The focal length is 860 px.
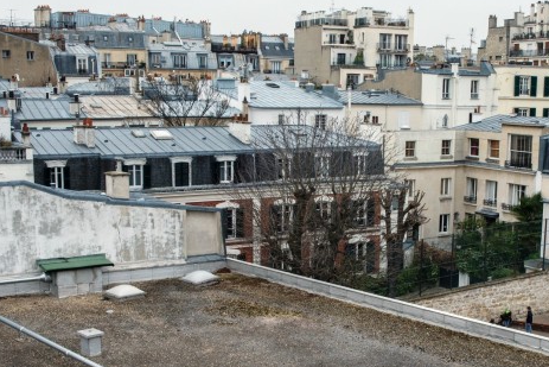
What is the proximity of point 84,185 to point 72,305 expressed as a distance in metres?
13.5

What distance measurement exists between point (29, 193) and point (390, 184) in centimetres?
1713

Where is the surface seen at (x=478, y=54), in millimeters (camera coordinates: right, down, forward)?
(18798, -11902, 78923)

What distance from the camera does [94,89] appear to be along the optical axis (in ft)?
156

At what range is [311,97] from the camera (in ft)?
143

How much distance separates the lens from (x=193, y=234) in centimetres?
1801

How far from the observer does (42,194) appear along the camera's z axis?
16748mm

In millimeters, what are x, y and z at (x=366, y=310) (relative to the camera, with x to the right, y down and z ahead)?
(1522, 2087, 13961)

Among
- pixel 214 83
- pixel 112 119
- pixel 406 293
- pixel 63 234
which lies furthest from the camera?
pixel 214 83

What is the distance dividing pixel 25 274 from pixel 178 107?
2593 centimetres

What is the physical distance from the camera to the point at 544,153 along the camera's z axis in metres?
34.7

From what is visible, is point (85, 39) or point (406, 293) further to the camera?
point (85, 39)

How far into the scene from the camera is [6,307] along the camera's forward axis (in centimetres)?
1485

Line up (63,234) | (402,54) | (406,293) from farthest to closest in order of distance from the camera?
(402,54)
(406,293)
(63,234)

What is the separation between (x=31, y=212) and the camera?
16.6 meters

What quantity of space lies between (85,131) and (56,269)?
13282 millimetres

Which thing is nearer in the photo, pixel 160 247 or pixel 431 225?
pixel 160 247

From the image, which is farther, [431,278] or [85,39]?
[85,39]

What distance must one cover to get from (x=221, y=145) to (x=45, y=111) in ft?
35.7

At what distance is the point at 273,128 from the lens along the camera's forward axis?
107ft

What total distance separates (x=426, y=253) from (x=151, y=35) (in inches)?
1921

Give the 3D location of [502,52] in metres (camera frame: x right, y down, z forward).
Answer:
(19.78, -11.33, 74.29)

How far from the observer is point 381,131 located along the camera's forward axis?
35586 millimetres
